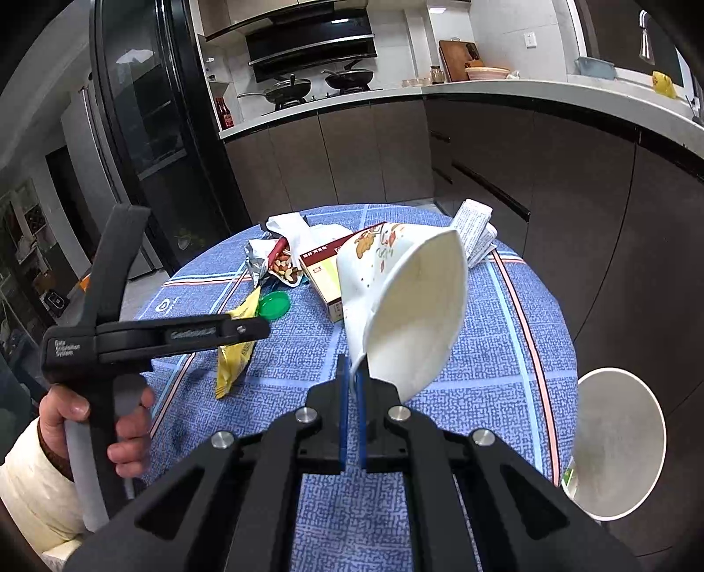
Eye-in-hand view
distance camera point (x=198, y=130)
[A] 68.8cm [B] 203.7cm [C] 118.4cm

C

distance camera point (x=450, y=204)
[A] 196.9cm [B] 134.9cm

B

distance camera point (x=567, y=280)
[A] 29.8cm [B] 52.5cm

B

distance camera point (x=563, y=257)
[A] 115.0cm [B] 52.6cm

B

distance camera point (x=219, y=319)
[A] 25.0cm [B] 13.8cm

B

